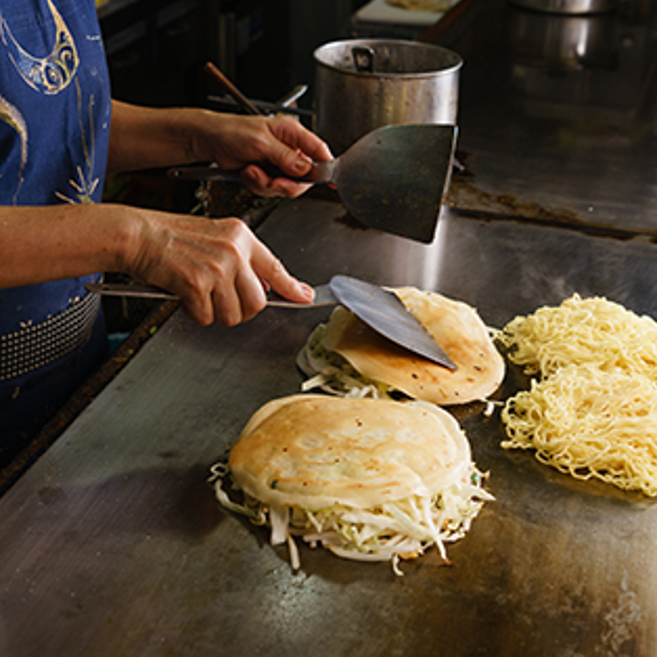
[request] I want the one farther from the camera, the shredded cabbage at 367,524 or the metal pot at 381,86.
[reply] the metal pot
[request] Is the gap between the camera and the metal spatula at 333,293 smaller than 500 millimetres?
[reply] no
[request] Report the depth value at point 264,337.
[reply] 1102 millimetres
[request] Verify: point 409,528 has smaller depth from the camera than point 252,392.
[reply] yes
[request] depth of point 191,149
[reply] 1180 millimetres
